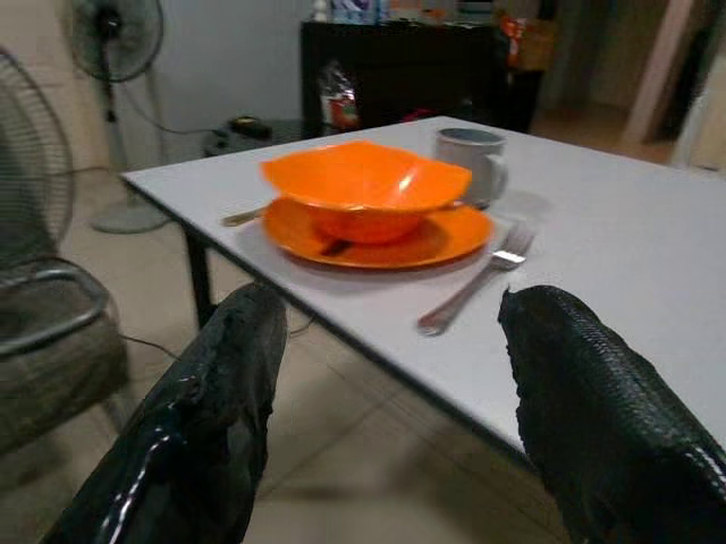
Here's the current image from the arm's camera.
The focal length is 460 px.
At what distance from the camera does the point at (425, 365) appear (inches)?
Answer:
About 12.1 in.
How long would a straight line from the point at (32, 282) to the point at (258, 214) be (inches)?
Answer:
About 23.3 in.
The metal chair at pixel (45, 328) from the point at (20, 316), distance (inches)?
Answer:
About 2.6 in.
